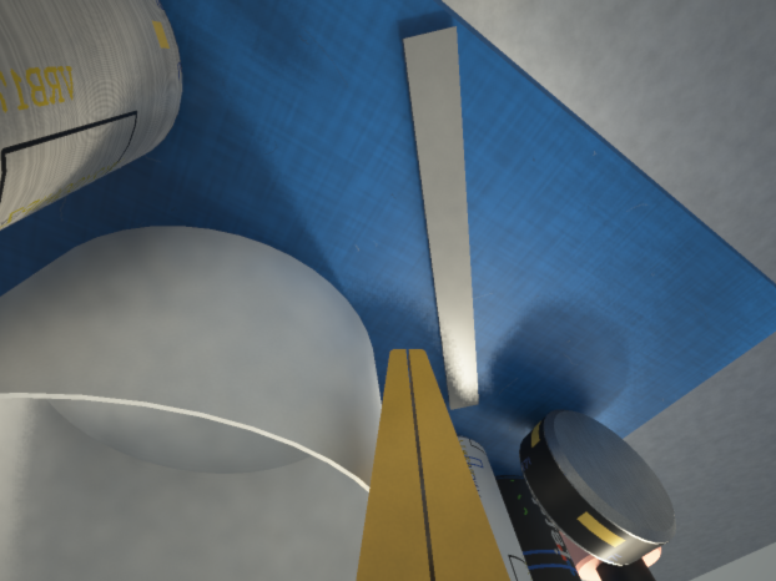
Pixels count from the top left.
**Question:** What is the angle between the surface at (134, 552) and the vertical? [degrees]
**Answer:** 1

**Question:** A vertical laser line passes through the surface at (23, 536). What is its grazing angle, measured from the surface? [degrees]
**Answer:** 1

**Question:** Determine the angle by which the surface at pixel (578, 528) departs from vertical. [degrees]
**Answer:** 46

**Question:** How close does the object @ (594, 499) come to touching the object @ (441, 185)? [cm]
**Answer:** 4.0

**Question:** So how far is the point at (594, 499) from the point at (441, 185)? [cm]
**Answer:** 18.2

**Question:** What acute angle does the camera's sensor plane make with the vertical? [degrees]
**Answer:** 57

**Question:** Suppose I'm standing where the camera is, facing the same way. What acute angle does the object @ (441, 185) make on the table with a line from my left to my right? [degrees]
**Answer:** 80

